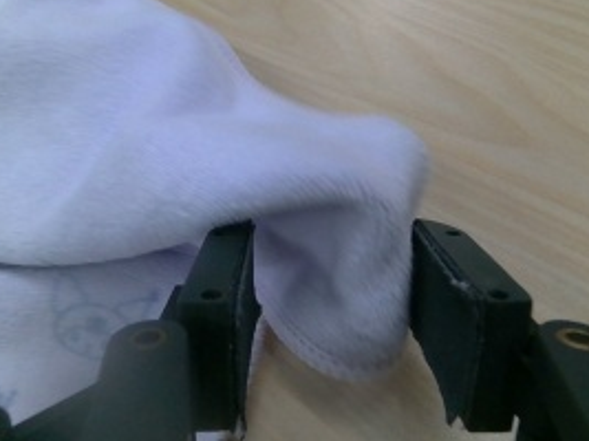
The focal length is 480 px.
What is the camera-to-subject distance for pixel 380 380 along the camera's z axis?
121 millimetres

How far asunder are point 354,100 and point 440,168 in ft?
0.136

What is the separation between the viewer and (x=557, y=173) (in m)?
0.146

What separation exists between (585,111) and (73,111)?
161 millimetres

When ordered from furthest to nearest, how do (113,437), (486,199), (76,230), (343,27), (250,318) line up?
1. (343,27)
2. (486,199)
3. (76,230)
4. (250,318)
5. (113,437)

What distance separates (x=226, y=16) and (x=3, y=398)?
166mm

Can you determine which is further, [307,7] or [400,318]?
[307,7]

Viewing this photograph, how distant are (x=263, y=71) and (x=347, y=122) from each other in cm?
6.2

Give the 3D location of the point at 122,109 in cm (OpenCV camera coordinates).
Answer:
(-4.9, -3.2, 13.7)

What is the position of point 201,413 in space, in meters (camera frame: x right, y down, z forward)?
(-0.015, 0.031, 0.075)

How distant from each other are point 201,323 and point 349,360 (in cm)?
5.0

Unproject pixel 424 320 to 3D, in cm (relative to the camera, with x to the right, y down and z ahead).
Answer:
(2.5, 1.9, 9.1)

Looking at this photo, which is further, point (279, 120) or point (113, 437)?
point (279, 120)

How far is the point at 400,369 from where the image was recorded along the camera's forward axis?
0.405 ft

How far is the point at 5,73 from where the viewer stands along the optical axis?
151 mm

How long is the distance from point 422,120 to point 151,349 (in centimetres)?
12.8

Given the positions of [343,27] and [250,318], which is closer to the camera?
[250,318]

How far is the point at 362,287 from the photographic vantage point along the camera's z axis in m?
0.096

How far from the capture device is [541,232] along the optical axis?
0.451 ft

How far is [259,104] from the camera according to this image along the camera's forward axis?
6.08 inches

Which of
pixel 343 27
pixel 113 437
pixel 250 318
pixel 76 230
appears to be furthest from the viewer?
pixel 343 27

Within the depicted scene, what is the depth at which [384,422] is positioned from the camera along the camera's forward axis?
0.119m

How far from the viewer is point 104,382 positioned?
0.191 ft
